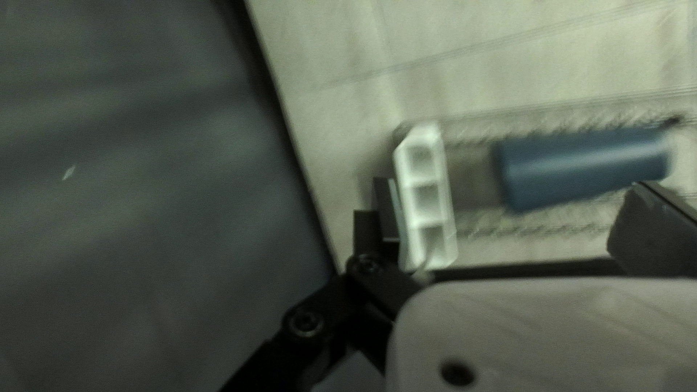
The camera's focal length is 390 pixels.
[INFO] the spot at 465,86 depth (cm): 46.4
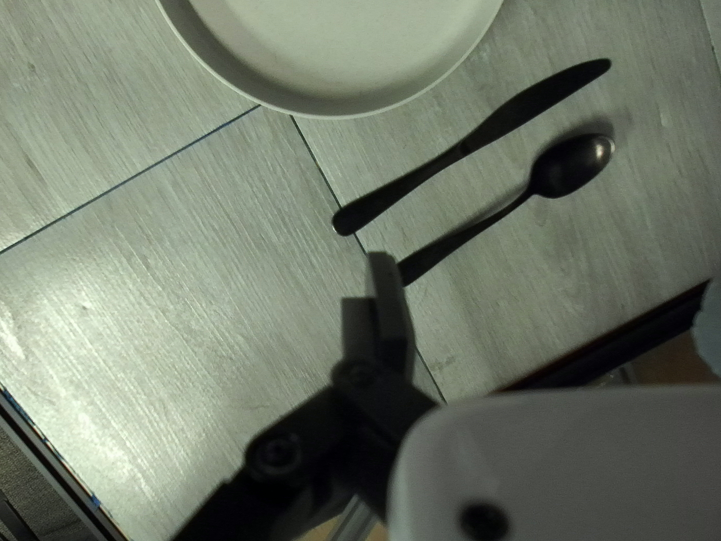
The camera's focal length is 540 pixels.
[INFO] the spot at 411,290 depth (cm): 44.6
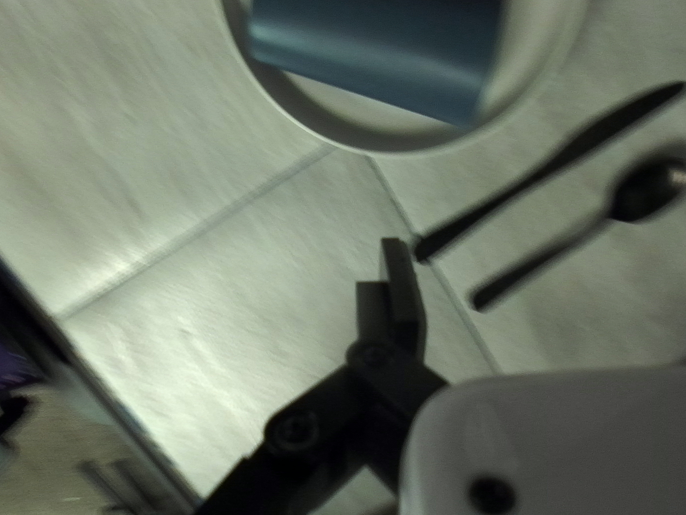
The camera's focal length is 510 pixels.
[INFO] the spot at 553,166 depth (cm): 39.3
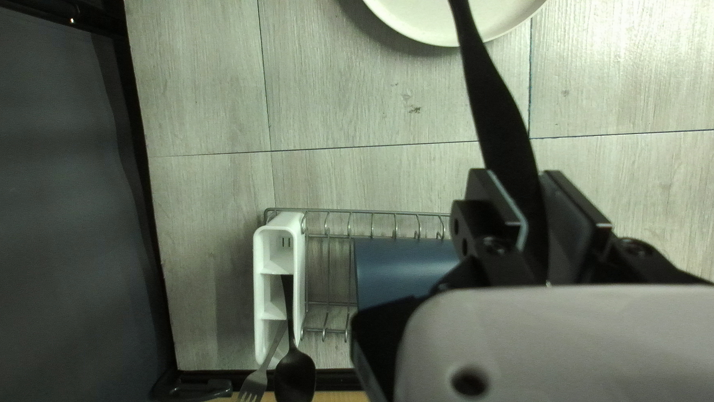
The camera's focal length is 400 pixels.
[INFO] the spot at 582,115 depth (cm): 46.1
